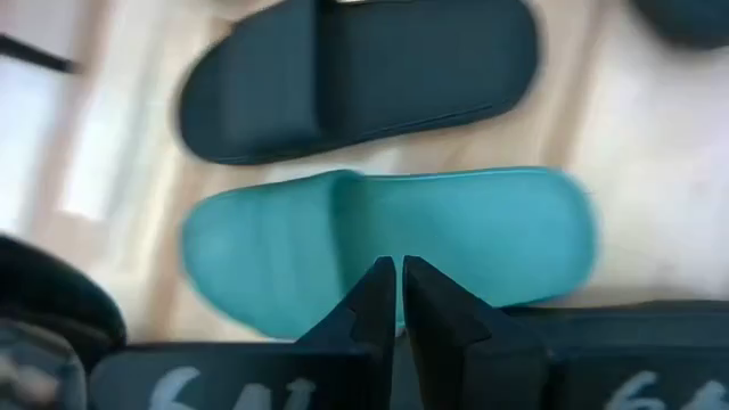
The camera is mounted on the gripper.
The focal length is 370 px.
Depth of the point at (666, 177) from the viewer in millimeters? Measured from the camera, the point at (666, 177) is 221 mm away.
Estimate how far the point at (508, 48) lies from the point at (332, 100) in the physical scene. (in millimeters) A string stretched from the point at (332, 100) to the point at (508, 48) would measure 106 mm.
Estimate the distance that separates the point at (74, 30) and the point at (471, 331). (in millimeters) Between the point at (74, 30) and the point at (471, 331), the distance is 398 mm.
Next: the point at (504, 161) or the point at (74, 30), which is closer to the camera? Between the point at (504, 161) and the point at (74, 30), the one more in the foreground is the point at (504, 161).
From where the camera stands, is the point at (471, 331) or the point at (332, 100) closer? Of the point at (471, 331) and the point at (332, 100), the camera is closer to the point at (471, 331).
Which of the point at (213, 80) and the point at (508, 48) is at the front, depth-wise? In the comparison between the point at (213, 80) and the point at (508, 48), the closer to the camera is the point at (508, 48).
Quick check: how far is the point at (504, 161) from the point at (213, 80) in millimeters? The point at (213, 80) lies at a distance from the point at (504, 161) of about 199 mm.
